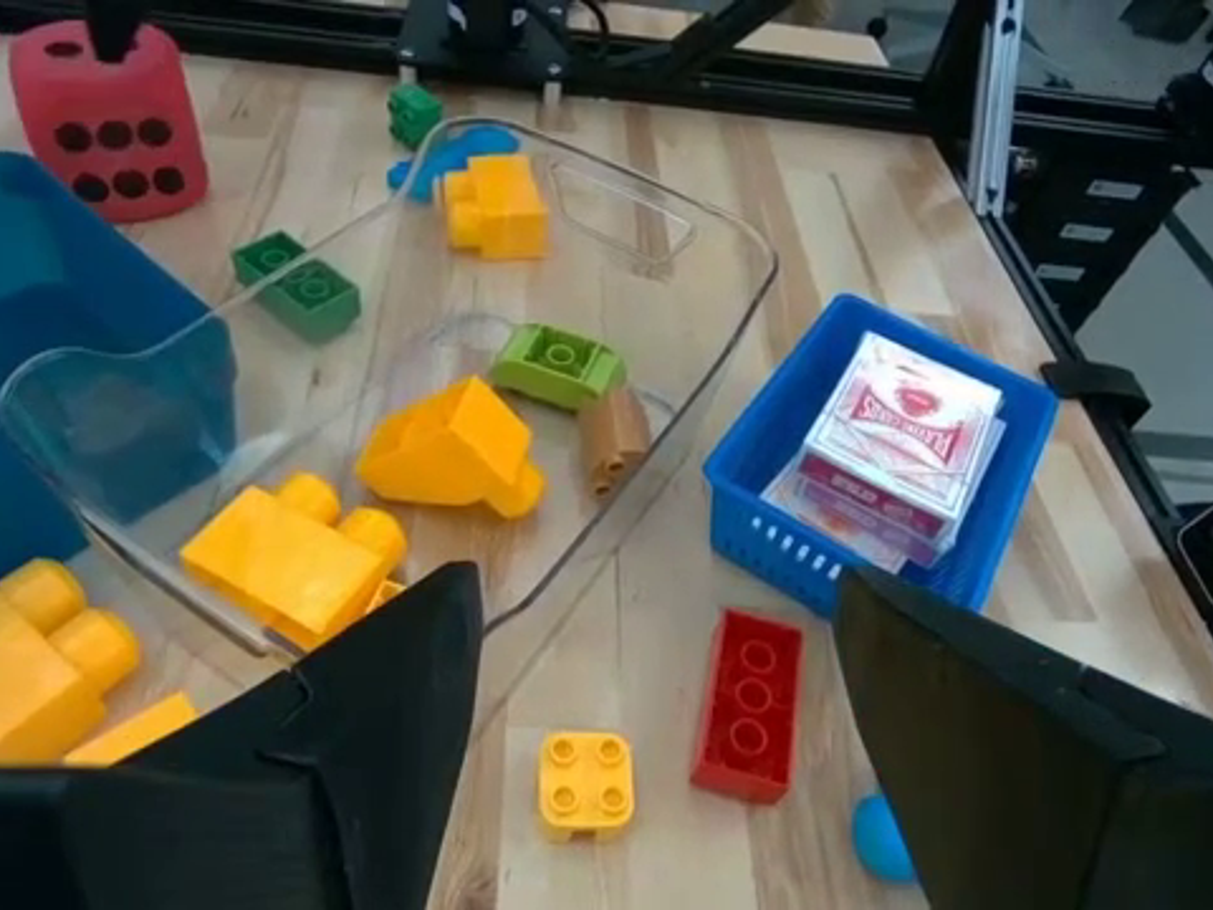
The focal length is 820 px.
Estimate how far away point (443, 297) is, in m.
0.457
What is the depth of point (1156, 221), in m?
0.706
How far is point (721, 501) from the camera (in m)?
0.336
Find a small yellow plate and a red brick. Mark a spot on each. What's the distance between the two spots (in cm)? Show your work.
Small yellow plate: pixel (587, 777), depth: about 27.6 cm
Red brick: pixel (749, 701), depth: about 30.4 cm
Offset in the image plane: about 6.2 cm
Depth offset = 30.4 - 27.6 = 2.8 cm
Straight-line distance = sqrt(offset in the image plane^2 + depth offset^2) = sqrt(6.2^2 + 2.8^2) = 6.8 cm
